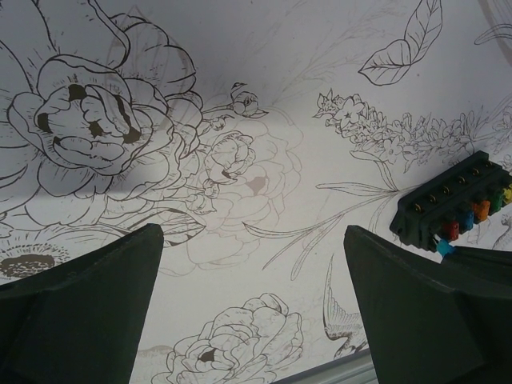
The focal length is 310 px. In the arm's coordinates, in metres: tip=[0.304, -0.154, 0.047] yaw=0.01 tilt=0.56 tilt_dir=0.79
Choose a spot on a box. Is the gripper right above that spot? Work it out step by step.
Box: pixel (452, 211)
Going straight down, the gripper lands at: (215, 191)
Gap right in the image ~ 0.185 m
Gap up in the image ~ -0.044 m
Image right, in the arm's axes = (cos(yaw), sin(yaw)) = (cos(0.01), sin(0.01)) = (1.000, 0.010)
Image up, in the arm's axes = (-sin(yaw), cos(yaw)) = (-0.010, 1.000)
Move = gap right * image right + gap up * image up = 0.185 * (1.000, 0.010) + (-0.044) * (-0.010, 1.000) = (0.185, -0.042) m
Target = tip + move = (0.304, -0.154) + (0.185, -0.042) = (0.489, -0.196) m
Distance to move = sqrt(0.185**2 + (-0.042)**2) = 0.190 m
Lined up (within 0.02 m)? 0.190 >= 0.02, so no
